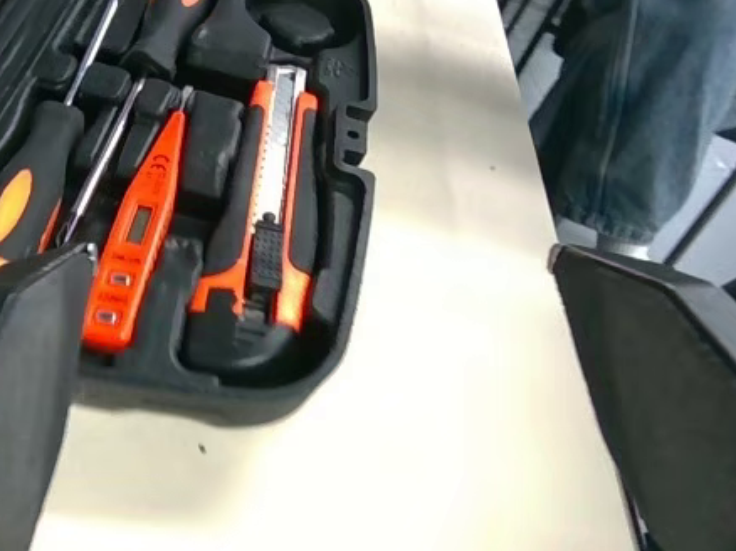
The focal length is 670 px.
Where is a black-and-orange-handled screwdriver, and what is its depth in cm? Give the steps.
Pixel: (247, 306)
Opposite edges: (225, 213), (316, 237)
Size in the image = √((316 − 225)² + (237 − 213)²) = 94 px
Real size ≈ 3.3 cm
Depth = focal length × real size ÷ size in the image = 670 × 3.3 ÷ 94 = 23.5 cm
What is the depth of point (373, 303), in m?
0.245
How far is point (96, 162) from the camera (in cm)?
23.3
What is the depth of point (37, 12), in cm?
26.3
